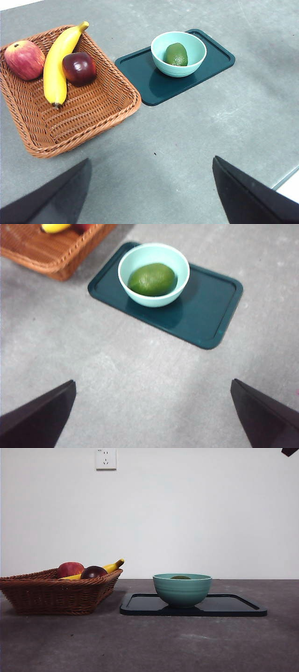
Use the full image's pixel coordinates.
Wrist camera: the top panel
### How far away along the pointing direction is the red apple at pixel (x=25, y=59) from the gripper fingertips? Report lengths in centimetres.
30.9cm in the pointing direction.

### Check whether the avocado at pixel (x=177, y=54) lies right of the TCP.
Yes

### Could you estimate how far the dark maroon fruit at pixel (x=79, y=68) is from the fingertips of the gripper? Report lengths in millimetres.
335mm.

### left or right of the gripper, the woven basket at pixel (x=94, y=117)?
Left!

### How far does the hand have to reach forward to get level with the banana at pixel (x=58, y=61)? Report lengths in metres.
0.331m more.

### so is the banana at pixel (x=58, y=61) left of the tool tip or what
Yes

